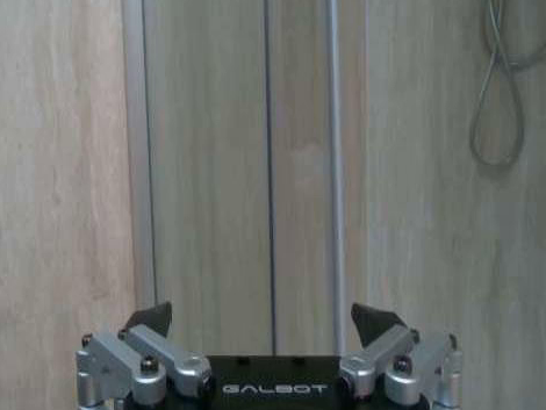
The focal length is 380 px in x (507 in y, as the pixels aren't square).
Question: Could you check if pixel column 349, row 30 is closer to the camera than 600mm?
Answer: No

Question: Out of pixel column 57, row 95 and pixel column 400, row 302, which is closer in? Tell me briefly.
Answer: pixel column 57, row 95

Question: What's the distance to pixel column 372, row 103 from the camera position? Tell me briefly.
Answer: Somewhere near 1258mm.

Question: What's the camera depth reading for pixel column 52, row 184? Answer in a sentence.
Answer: Pixel column 52, row 184 sits about 674mm away.

